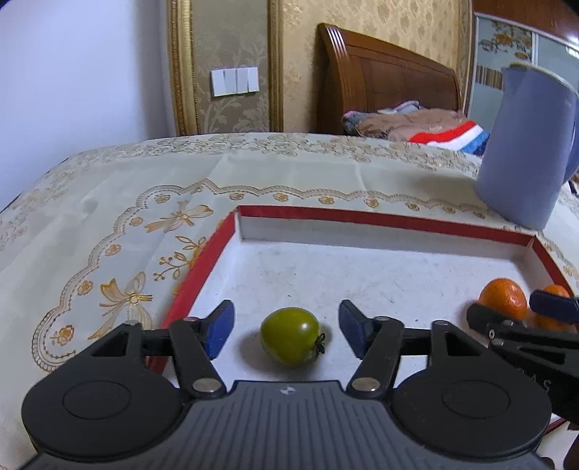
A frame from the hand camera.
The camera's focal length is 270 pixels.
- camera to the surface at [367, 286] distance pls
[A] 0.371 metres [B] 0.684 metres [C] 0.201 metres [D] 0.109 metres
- C
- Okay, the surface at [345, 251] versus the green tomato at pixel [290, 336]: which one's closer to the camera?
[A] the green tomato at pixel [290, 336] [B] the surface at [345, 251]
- A
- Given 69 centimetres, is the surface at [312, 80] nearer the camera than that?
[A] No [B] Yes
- A
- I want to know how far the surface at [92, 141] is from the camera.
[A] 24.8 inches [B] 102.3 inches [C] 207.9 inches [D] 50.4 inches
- A
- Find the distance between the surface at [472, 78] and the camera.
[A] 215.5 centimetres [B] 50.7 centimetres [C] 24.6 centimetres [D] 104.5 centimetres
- A
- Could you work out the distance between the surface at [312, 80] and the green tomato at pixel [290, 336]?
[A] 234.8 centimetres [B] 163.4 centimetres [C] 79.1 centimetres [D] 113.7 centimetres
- D
